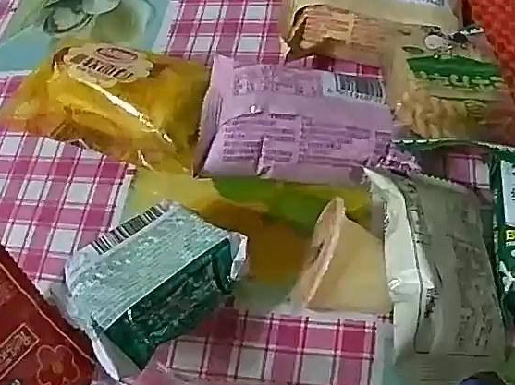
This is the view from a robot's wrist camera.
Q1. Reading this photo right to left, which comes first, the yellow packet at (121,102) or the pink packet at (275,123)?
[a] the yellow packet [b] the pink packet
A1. [b] the pink packet

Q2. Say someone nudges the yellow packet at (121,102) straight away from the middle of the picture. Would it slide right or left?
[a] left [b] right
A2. [a] left

